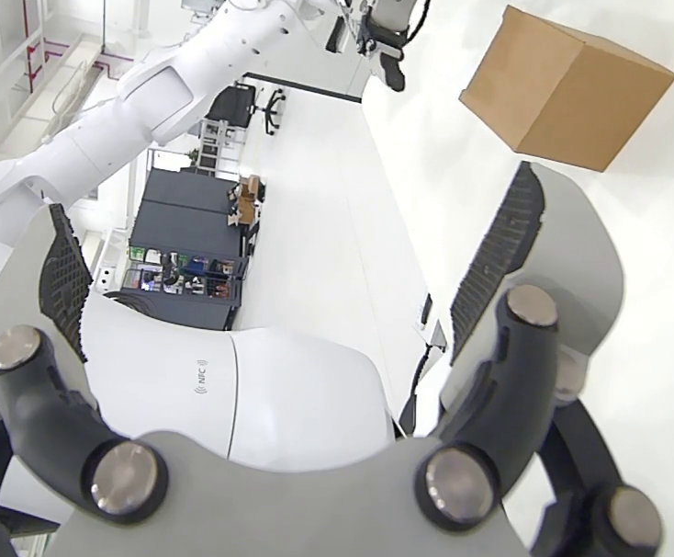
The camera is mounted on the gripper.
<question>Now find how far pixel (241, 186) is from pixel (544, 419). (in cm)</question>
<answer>Roughly 486.1 cm in a straight line.</answer>
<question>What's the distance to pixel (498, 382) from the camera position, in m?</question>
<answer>It's about 0.074 m away.</answer>
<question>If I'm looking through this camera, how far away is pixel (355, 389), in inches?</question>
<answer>The camera is 21.9 in from pixel (355, 389).</answer>
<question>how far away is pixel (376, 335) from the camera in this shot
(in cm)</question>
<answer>Around 213.1 cm.</answer>
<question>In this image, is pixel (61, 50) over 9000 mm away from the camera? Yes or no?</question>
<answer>No</answer>
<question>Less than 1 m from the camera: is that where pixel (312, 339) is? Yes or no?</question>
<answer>Yes</answer>
